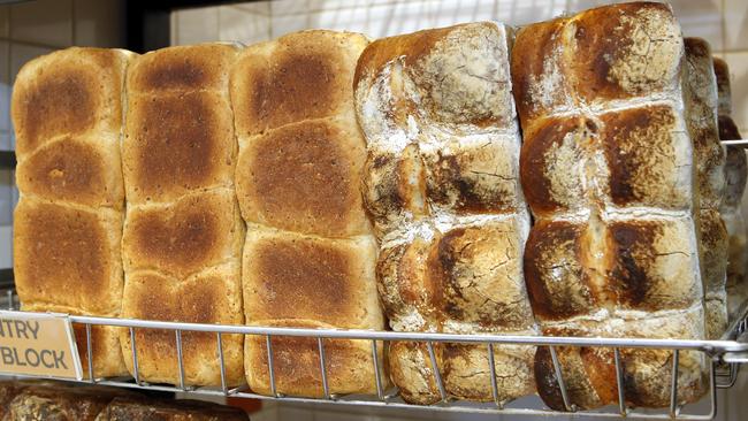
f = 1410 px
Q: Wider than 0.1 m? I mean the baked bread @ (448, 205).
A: yes
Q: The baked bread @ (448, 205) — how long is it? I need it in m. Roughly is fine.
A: I make the baked bread @ (448, 205) about 0.4 m.
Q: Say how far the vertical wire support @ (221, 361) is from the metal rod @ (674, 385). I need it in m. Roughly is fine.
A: I'd say 0.5 m.
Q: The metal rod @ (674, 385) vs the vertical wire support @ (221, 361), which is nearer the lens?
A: The metal rod is closer to the camera.
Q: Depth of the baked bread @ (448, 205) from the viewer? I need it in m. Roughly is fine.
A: I'd say 1.4 m.
